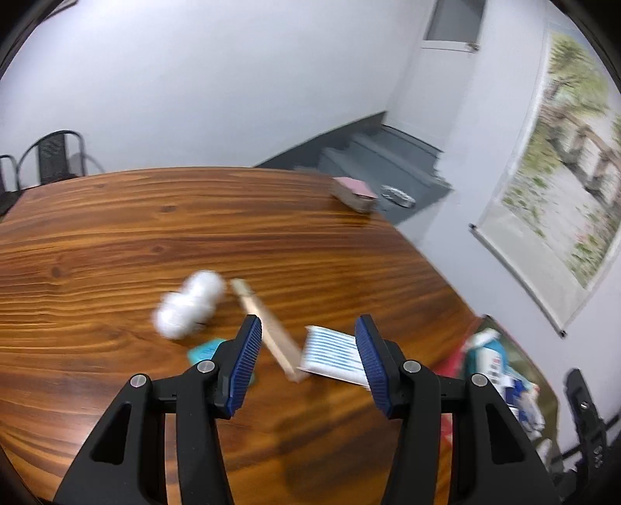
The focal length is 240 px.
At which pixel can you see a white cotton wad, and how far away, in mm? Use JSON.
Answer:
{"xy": [190, 307], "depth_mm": 198}

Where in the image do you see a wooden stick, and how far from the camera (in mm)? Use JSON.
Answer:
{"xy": [268, 330], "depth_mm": 231}

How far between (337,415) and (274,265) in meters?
0.209

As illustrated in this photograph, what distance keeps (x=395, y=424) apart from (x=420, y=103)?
6.368ft

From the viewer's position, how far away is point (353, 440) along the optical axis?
0.168 metres

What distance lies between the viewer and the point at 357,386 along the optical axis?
0.705ft

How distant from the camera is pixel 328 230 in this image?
438 mm

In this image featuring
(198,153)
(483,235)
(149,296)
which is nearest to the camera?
(149,296)

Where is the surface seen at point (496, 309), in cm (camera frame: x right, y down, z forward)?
(98.6, 25.7, 92.9)

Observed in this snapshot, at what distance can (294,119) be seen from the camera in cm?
153.1

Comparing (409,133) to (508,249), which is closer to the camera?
(508,249)

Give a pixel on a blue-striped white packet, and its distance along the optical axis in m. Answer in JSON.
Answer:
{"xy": [334, 352], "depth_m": 0.219}

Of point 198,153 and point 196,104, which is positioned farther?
point 198,153

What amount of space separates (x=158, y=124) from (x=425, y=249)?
1.960 meters

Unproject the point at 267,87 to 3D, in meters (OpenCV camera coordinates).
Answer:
(-0.262, -1.160, 1.292)

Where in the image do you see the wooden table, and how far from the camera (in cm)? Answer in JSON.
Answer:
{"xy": [117, 241], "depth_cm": 26.9}

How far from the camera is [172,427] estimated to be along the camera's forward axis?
0.137 m

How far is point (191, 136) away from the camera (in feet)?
4.392

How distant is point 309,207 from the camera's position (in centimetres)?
49.0

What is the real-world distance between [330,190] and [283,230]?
0.262 metres

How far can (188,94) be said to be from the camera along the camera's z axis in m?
1.130
